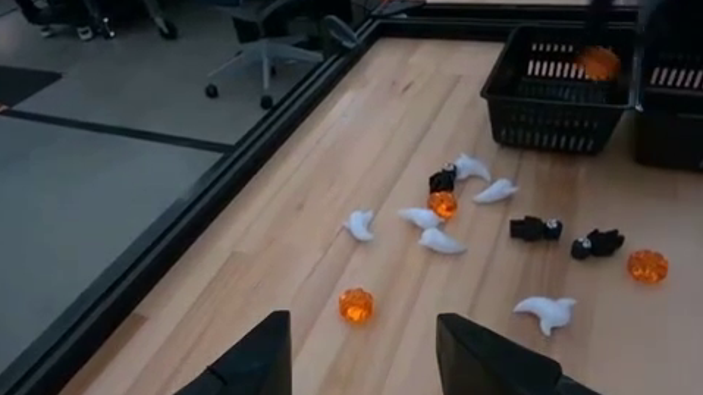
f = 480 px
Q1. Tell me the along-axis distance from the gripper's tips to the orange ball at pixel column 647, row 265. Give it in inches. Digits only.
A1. 7.3

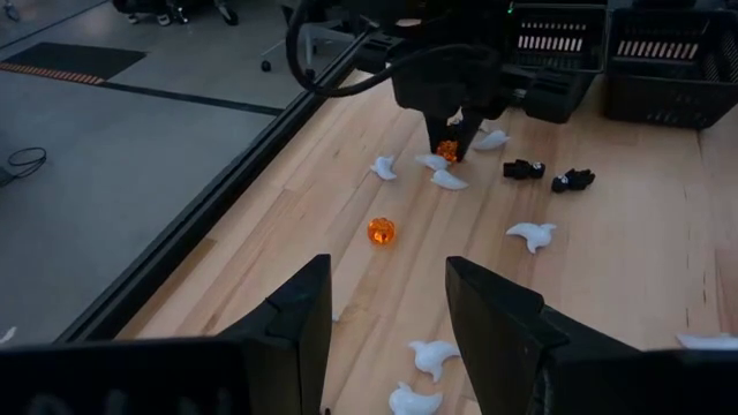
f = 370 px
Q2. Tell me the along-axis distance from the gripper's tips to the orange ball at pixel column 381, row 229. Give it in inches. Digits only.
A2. 7.3

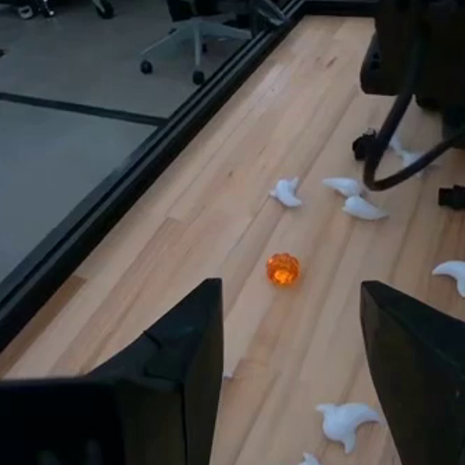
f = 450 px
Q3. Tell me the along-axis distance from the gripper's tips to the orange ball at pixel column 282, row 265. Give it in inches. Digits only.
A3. 7.2

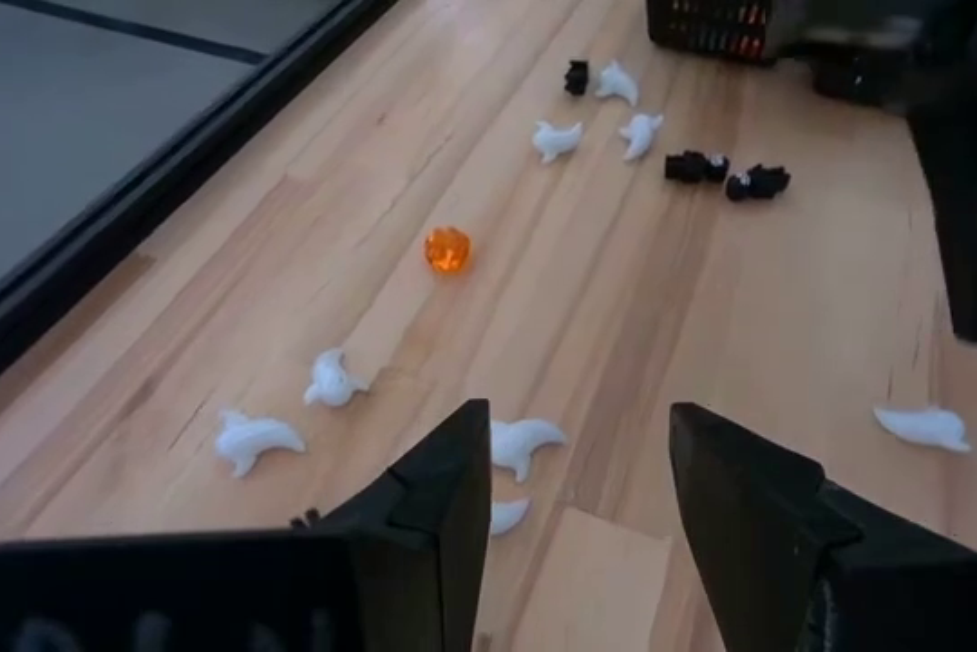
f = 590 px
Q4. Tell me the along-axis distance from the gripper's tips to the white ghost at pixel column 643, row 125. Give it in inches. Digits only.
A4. 10.4

